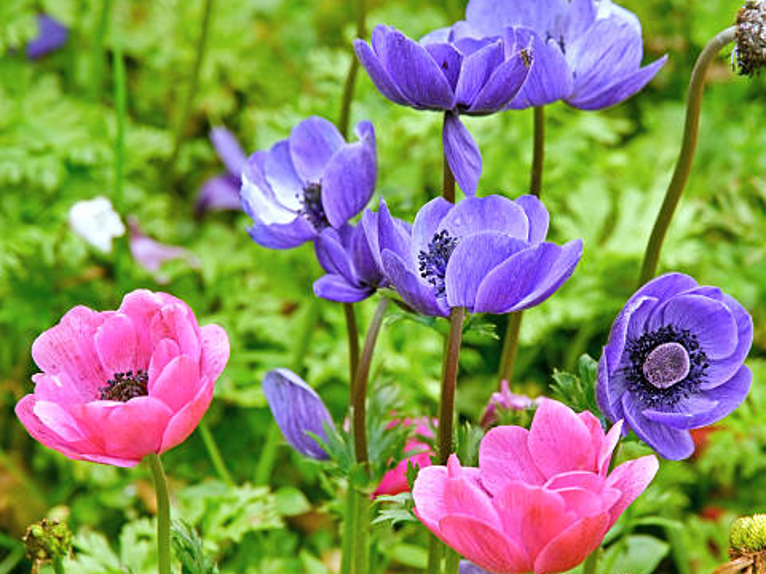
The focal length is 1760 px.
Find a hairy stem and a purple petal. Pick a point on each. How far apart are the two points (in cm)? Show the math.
Hairy stem: at (683, 155), depth ≈ 56.4 cm
Purple petal: at (350, 177), depth ≈ 57.6 cm
Offset in the image plane ≈ 10.8 cm
Depth offset = 57.6 - 56.4 = 1.2 cm
Straight-line distance = sqrt(offset in the image plane^2 + depth offset^2) = sqrt(10.8^2 + 1.2^2) = 10.9 cm
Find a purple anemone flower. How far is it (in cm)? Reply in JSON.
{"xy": [559, 40], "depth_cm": 61.7}
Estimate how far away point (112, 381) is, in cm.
54.7
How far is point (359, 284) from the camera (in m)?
0.569
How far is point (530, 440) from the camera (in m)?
0.517
